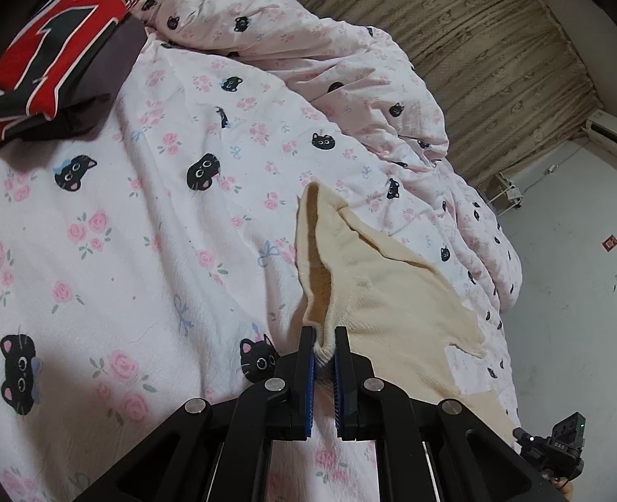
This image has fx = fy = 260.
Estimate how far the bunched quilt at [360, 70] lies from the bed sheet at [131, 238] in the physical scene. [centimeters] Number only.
40.9
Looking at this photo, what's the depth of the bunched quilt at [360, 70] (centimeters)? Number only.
34.0
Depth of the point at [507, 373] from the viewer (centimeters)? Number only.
45.5
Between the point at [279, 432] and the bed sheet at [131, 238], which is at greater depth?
bed sheet at [131, 238]
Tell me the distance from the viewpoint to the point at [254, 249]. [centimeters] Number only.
16.4
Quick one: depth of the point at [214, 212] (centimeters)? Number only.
15.8
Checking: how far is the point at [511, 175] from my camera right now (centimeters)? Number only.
167.0
